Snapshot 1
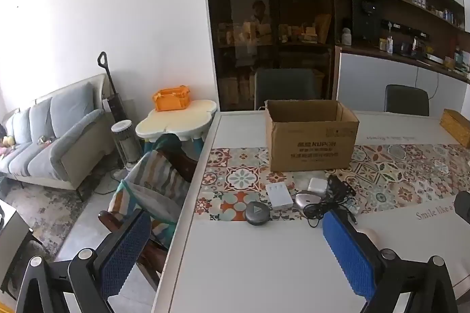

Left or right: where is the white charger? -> Right.
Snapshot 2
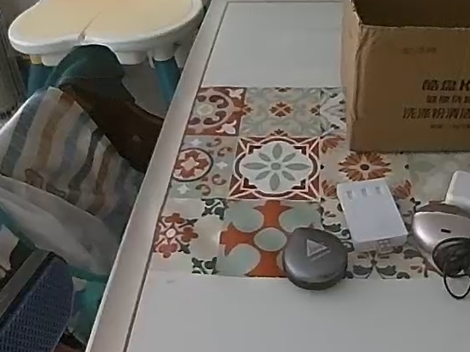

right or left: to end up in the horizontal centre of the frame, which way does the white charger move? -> Left.
